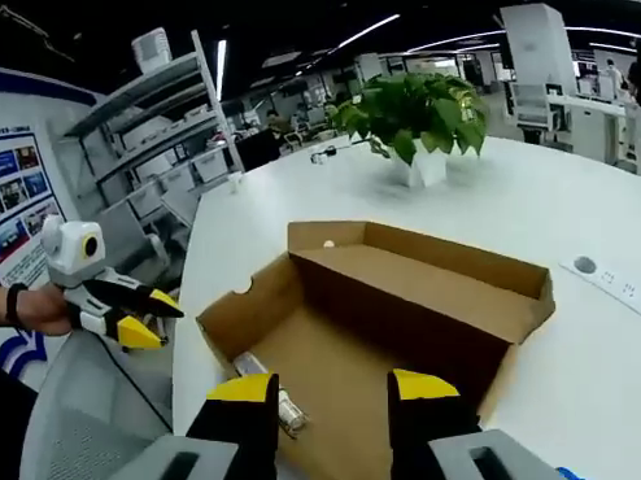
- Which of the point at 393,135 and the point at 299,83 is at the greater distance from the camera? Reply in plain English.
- I'd go with the point at 299,83.
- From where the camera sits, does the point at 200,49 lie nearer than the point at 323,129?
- Yes.
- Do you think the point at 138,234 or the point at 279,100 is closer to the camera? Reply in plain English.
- The point at 138,234, by the look of it.
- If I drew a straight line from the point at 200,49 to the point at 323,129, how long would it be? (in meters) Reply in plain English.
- I get 4.17 metres.
